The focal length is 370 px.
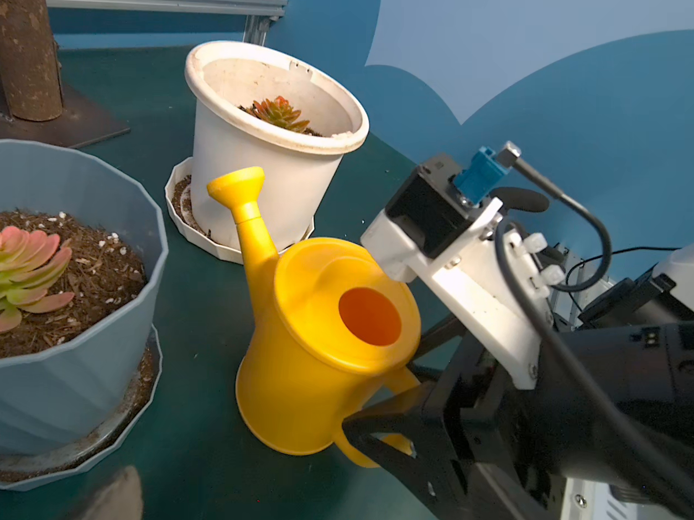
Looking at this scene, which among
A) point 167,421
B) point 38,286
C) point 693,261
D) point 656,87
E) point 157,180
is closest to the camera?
point 38,286

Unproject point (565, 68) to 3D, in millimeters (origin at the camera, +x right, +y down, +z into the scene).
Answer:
(309, -256, 575)

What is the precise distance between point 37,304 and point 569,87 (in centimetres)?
67.9

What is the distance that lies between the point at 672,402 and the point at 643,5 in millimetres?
566

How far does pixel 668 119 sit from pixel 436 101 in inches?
12.15

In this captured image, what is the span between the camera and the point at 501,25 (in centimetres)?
58.5

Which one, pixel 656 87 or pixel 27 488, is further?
pixel 656 87

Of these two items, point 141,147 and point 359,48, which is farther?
point 359,48

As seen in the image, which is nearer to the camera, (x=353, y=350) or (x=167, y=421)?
(x=353, y=350)

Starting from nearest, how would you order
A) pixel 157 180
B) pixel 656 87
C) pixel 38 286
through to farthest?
pixel 38 286 → pixel 157 180 → pixel 656 87

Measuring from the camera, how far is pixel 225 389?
0.899 ft

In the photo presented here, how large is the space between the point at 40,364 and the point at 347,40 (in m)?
0.713

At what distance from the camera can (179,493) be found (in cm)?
22.0

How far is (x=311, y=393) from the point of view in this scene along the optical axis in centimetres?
21.2

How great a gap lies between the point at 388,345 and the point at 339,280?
0.143 ft

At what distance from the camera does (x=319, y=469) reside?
26.7cm

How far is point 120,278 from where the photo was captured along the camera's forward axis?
0.667 feet

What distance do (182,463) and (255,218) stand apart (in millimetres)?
156

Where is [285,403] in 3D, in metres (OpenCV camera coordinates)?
(-0.039, 0.083, 0.225)

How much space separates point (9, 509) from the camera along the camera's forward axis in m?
0.180

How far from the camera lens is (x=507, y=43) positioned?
1.939 feet

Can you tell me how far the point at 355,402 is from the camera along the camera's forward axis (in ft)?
0.734

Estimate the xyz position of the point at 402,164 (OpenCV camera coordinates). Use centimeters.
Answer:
(9.0, -15.1, 65.5)
